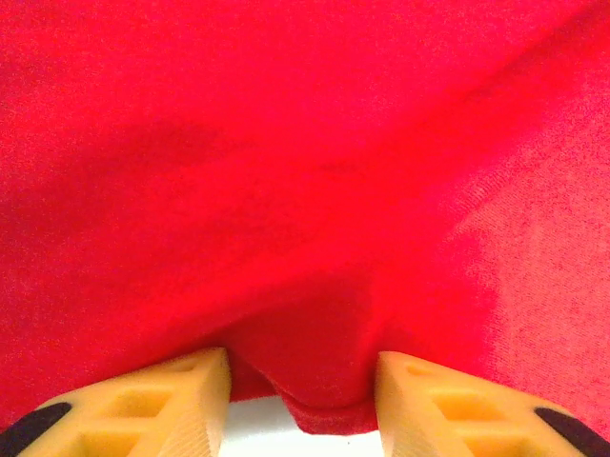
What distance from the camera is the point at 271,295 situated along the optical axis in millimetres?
85

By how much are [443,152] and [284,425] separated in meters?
0.08

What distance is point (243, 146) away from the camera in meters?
0.09

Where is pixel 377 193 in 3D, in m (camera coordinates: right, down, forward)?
(0.018, -0.009, 0.087)

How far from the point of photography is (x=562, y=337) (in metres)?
0.10

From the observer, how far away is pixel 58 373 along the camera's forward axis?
0.275ft

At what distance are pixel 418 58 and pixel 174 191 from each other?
0.07 metres

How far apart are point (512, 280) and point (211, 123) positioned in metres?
0.09

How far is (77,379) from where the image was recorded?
0.08m

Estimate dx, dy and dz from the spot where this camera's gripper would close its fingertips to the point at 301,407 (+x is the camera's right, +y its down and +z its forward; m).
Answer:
(0.000, 0.008, -0.004)

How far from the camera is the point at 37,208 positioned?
8.3cm

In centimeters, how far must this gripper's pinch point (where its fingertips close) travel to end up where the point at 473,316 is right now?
4.5

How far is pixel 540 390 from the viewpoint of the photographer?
0.336 feet

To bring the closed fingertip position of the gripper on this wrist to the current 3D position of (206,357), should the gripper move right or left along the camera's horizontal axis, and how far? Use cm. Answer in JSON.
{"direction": "left", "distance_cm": 2.2}

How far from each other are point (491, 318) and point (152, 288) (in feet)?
0.28

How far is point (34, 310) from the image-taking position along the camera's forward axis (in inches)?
3.34

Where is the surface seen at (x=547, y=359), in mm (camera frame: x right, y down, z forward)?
(68, 35, 102)

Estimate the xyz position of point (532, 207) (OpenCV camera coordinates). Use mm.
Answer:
(61, -6, 96)

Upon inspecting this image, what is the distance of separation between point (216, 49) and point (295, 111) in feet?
0.08

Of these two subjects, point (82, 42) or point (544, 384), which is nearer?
point (82, 42)

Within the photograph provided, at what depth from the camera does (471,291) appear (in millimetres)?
94

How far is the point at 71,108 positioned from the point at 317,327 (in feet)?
0.24
